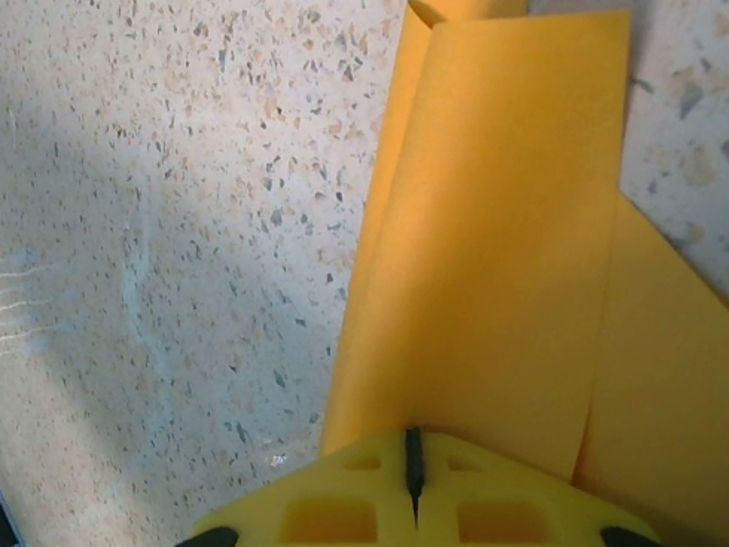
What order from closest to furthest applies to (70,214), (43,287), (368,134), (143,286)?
(368,134) → (143,286) → (70,214) → (43,287)

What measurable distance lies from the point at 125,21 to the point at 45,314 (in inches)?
6.47

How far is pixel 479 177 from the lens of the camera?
0.072 meters

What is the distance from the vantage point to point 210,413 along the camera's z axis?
0.158 m

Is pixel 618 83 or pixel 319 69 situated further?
pixel 319 69

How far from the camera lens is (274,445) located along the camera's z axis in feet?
0.442

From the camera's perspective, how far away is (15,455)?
393mm

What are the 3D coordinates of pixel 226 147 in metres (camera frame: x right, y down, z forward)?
(-0.029, -0.027, 0.127)

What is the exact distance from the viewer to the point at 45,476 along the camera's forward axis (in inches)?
13.04

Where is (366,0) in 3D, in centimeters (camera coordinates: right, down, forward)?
(0.0, -4.2, 8.8)

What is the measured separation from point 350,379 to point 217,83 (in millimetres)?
71

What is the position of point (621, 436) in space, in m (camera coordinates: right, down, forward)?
(0.030, 0.019, 0.067)

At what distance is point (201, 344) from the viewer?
0.506 ft

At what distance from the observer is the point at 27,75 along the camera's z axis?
22.9 cm

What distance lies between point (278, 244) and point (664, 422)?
0.256ft

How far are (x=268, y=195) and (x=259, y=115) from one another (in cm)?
1.6

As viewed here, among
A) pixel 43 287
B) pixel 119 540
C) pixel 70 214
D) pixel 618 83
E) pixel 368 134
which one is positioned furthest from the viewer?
pixel 43 287

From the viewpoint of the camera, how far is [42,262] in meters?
0.258

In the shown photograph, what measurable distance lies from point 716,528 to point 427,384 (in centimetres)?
3.9

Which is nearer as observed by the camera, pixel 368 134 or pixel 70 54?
pixel 368 134

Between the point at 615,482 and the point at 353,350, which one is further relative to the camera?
the point at 353,350

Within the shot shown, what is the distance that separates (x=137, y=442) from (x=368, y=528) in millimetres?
157

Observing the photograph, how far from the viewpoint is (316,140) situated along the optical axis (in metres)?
0.104
